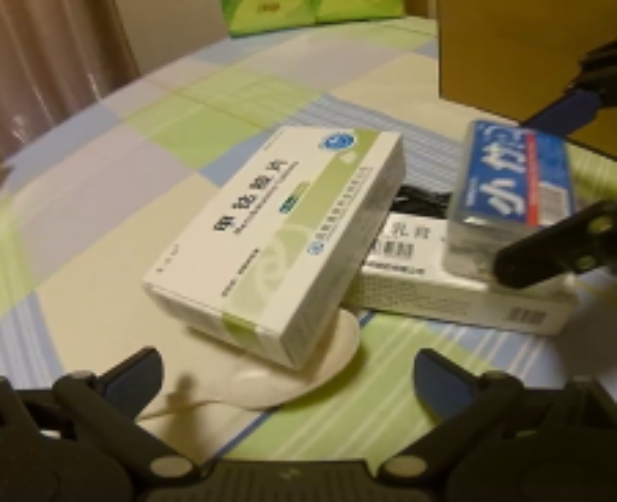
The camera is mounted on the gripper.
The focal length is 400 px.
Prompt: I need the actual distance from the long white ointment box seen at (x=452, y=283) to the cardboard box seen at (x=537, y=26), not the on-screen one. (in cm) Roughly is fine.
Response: Roughly 21 centimetres.

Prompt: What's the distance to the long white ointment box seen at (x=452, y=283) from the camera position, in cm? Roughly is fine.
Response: Roughly 16 centimetres.

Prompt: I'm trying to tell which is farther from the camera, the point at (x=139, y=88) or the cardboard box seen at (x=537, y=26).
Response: The point at (x=139, y=88).

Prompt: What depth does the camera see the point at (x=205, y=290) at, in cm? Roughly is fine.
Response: Roughly 14 centimetres.

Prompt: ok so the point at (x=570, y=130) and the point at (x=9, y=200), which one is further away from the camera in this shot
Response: The point at (x=9, y=200).

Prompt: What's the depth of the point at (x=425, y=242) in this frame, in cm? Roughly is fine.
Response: Roughly 17 centimetres.

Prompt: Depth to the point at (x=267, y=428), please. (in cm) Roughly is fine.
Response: Roughly 15 centimetres.

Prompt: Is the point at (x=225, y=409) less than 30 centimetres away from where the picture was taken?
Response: Yep.

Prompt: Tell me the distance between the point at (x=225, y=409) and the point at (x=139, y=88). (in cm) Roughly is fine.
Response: Roughly 44 centimetres.

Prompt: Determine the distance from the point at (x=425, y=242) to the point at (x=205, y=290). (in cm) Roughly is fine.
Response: Roughly 10 centimetres.

